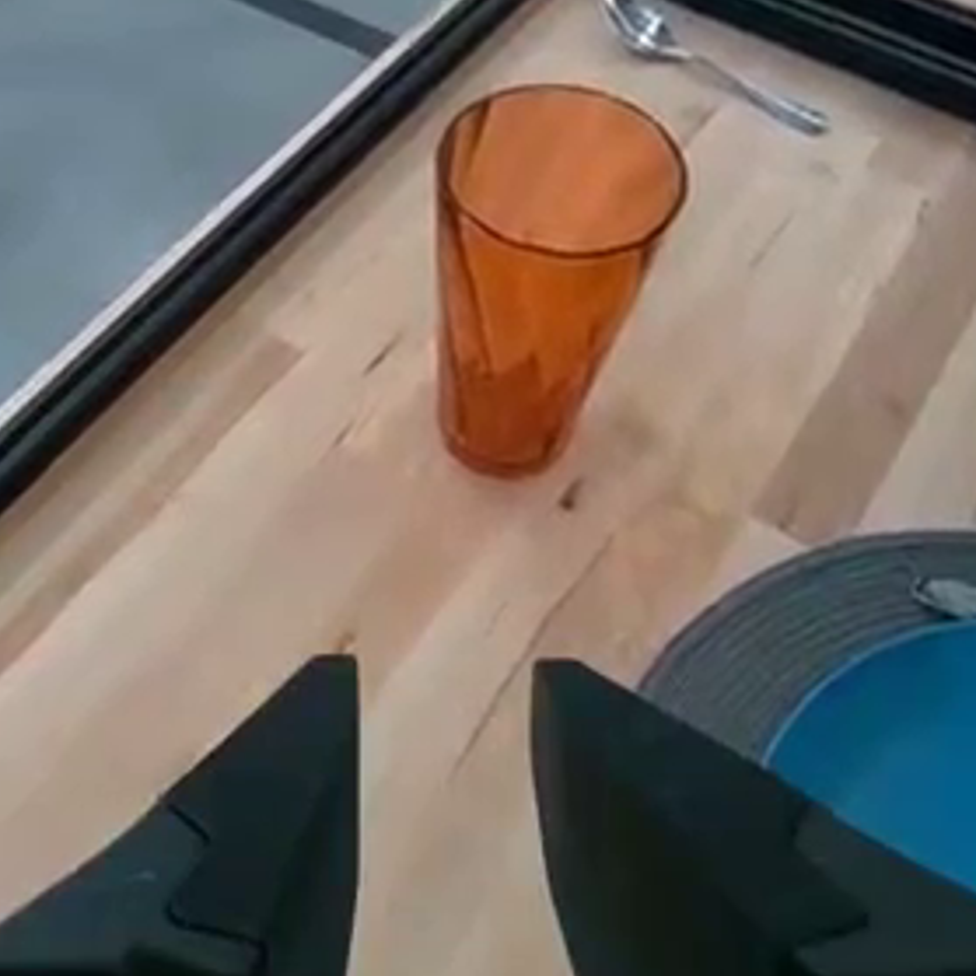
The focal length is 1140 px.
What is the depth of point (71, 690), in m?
0.474
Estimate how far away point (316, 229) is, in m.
0.615
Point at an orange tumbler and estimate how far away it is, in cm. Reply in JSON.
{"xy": [557, 162], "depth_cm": 45.8}
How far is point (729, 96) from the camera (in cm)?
68.2
